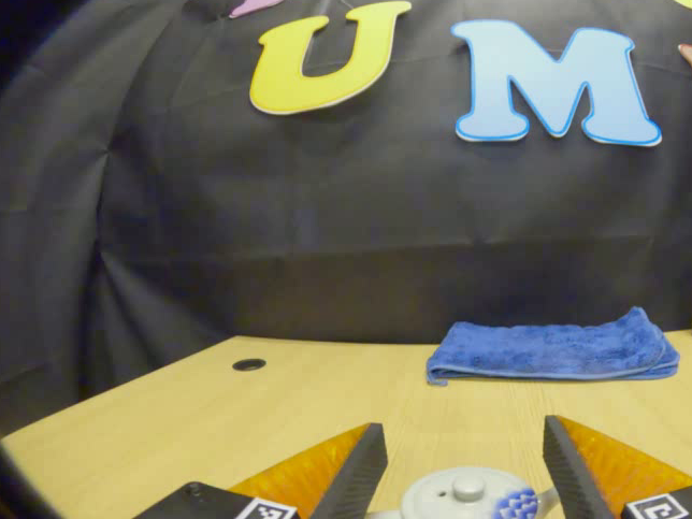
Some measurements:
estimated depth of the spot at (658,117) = 371 mm
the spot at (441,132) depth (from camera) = 520 mm
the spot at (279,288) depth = 653 mm
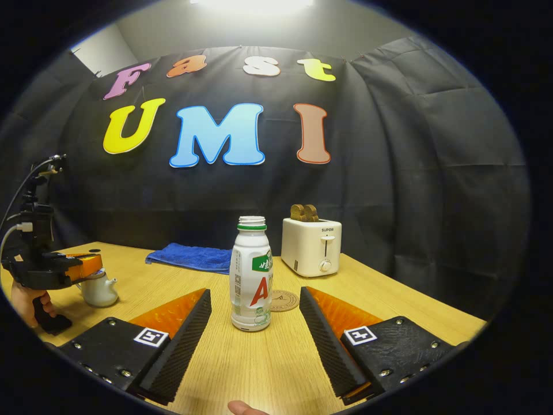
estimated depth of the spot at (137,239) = 576 mm
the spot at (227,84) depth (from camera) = 623 mm
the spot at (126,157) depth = 551 mm
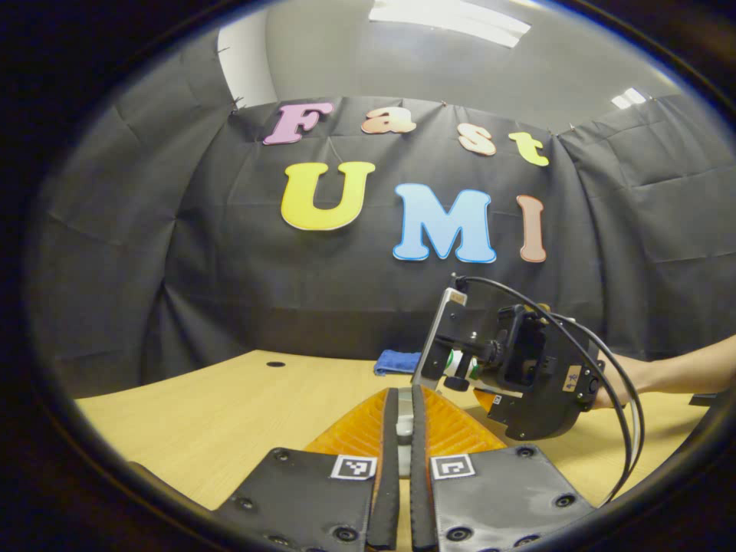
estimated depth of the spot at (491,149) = 867 mm
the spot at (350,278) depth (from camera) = 813 mm
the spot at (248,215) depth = 864 mm
